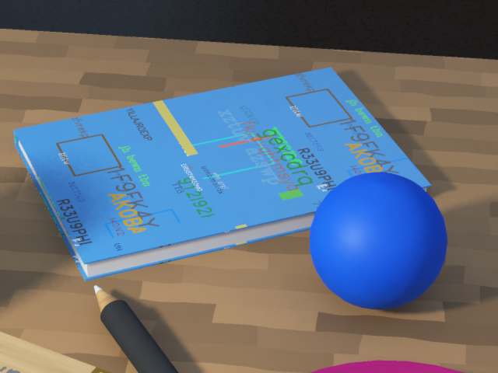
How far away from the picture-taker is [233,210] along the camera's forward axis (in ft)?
3.094

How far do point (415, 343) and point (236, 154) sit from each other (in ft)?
0.595

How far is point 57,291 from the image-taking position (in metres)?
0.901

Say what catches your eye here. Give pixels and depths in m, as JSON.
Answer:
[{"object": "ball", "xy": [378, 240], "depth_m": 0.846}]

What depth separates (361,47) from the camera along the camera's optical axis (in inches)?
116.66

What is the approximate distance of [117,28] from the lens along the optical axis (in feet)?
9.871

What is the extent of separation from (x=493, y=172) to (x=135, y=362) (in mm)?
273

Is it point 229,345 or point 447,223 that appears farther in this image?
point 447,223

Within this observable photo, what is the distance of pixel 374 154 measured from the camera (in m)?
0.991

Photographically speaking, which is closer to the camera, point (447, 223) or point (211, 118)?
point (447, 223)

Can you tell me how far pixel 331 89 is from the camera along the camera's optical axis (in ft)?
3.444

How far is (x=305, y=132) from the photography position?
100.9 cm

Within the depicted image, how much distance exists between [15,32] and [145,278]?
283mm

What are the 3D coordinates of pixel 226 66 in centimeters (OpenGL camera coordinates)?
(-1.5, 7.8, -109.5)

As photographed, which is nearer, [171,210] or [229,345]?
[229,345]

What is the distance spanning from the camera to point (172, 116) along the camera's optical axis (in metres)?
1.022

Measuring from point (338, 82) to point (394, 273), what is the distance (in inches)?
9.22

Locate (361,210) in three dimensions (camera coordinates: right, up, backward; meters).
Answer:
(0.056, -0.012, -0.851)
